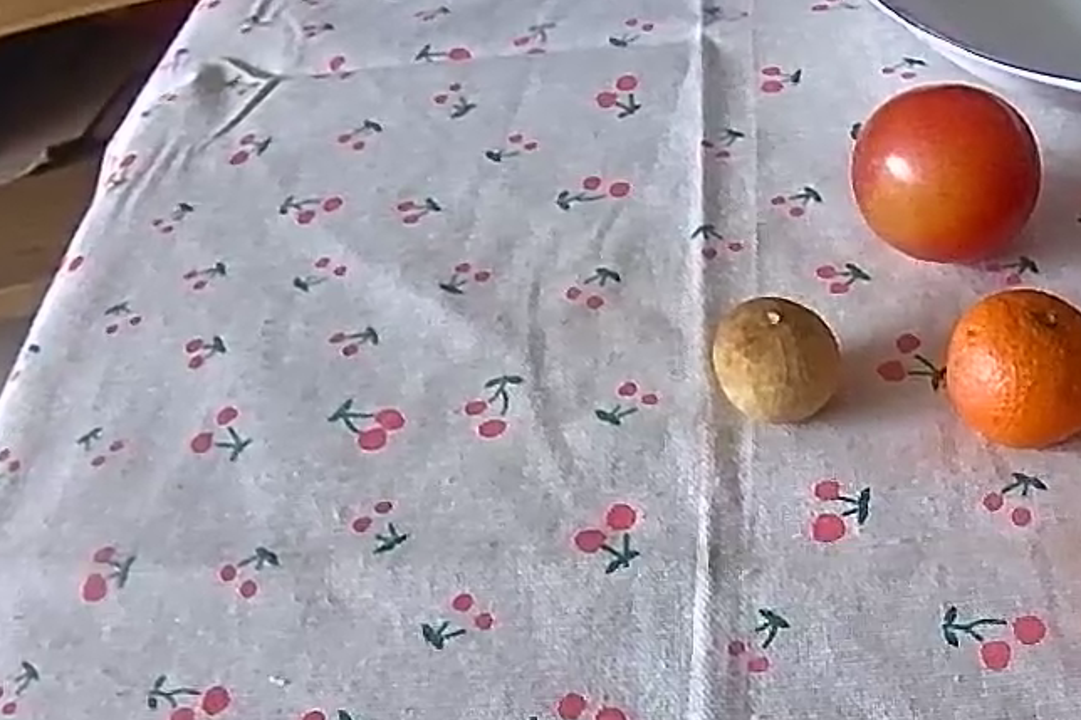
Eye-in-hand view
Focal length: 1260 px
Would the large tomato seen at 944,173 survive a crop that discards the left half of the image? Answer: Yes
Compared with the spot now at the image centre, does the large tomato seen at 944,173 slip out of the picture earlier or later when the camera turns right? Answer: Later
